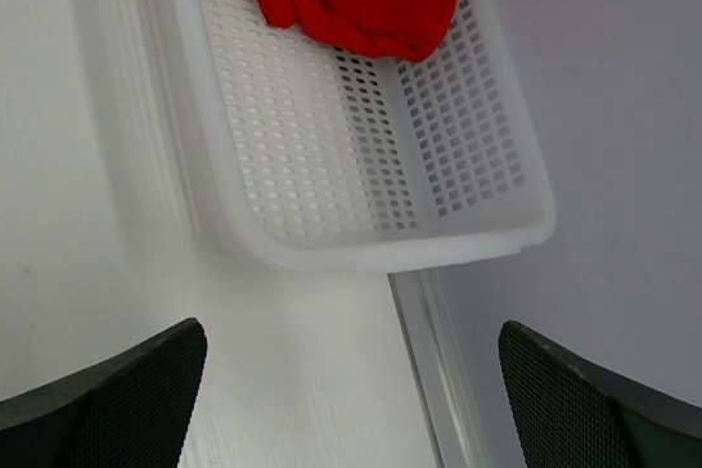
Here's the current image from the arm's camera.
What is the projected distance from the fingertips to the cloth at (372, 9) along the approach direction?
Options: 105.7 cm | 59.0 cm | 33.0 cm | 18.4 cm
33.0 cm
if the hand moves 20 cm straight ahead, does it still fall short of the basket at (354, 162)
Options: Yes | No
Yes
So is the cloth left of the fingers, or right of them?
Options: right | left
right
